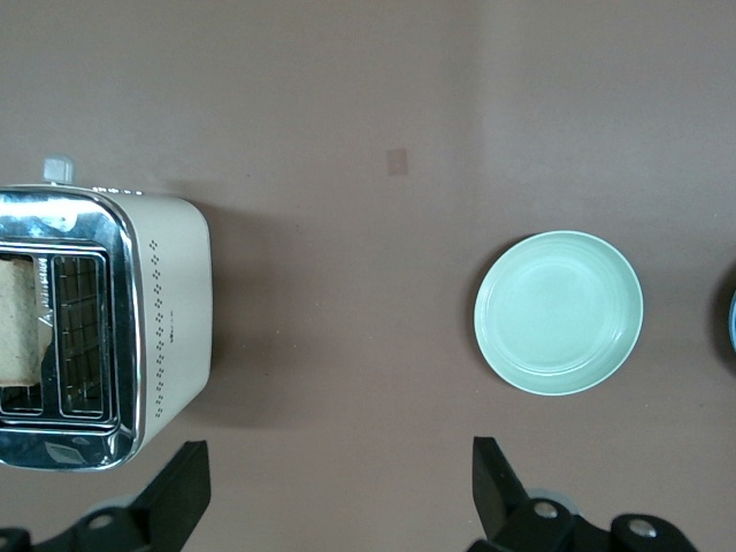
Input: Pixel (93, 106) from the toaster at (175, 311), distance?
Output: 29 cm
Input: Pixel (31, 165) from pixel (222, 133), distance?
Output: 24 cm
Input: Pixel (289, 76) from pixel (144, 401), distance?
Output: 38 cm
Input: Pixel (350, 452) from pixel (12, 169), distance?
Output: 54 cm
